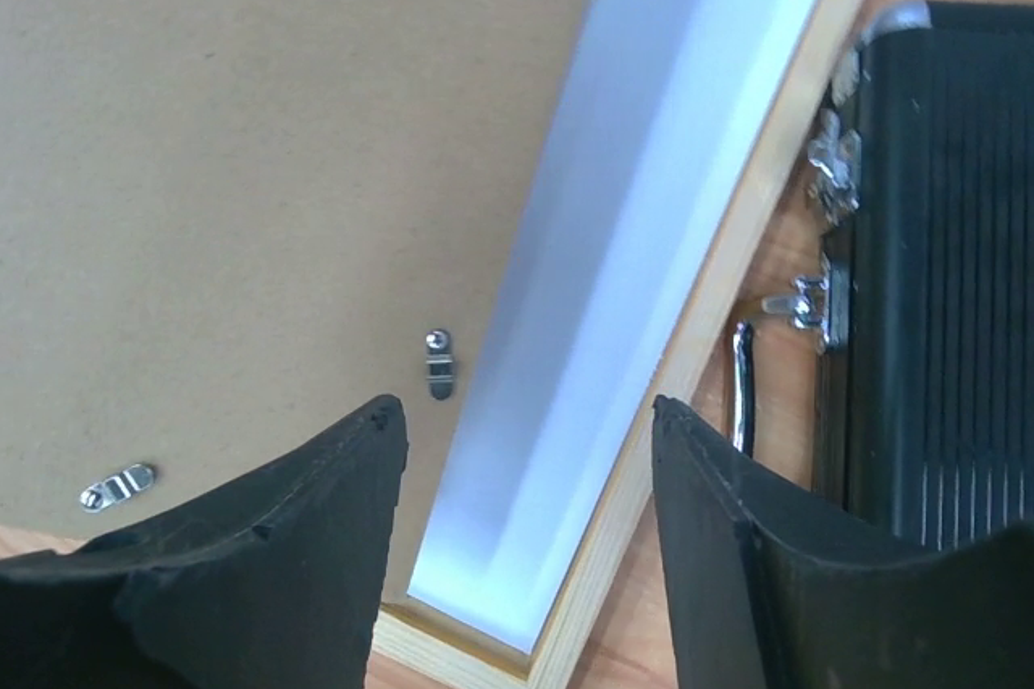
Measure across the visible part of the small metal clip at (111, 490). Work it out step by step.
True size ≈ 2.3 cm
Endpoints: (83, 505), (154, 470)
Apparent size = √((154 − 83)² + (505 − 470)²) = 79 px
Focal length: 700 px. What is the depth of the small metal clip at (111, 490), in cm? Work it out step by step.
Distance = focal length × true size / apparent size = 700 × 2.3 / 79 = 20.4 cm
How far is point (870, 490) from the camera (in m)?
0.222
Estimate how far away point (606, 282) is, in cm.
28.8
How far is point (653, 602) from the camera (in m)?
0.280
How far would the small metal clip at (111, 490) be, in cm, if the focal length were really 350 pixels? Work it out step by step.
Distance = focal length × true size / apparent size = 350 × 2.3 / 79 = 10.2 cm
